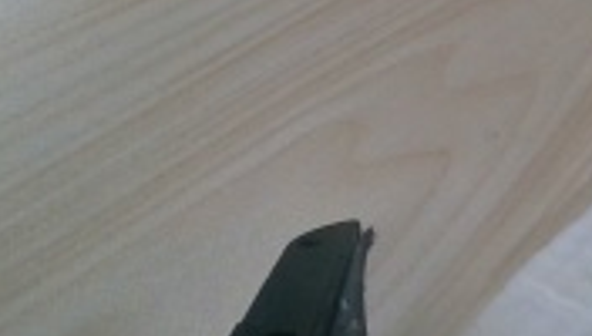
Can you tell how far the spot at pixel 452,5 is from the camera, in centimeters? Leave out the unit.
20.8
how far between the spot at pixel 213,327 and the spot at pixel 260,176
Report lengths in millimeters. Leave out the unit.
37
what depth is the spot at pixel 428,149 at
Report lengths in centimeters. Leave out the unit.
17.5
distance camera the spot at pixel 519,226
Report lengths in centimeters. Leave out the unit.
16.4
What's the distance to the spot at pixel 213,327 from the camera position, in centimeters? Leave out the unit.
14.3
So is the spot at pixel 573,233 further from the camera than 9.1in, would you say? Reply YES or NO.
NO
